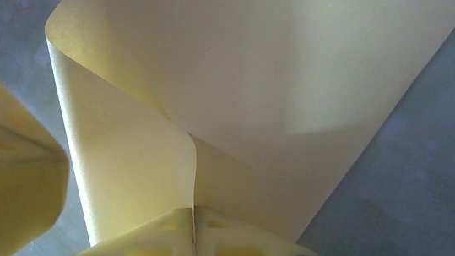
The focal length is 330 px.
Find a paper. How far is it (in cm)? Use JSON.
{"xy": [258, 24], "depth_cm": 8.5}
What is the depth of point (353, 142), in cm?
7.7
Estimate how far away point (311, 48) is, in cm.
8.0
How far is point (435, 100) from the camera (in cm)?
6.9
